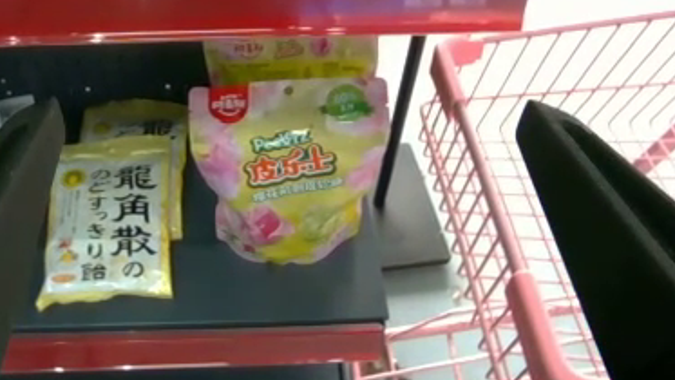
From the lens, the spot at pixel 190,301 is about 58 centimetres away.
The spot at pixel 181,297 sits 58 centimetres from the camera.
Of the spot at pixel 28,67 and the spot at pixel 149,332, the lower depth value goes to the spot at pixel 149,332.
The depth of the spot at pixel 75,181 is 61 centimetres.
The spot at pixel 151,223 has a depth from the camera of 60 centimetres.
Seen from the camera, the spot at pixel 326,355 lies at a depth of 60 centimetres.
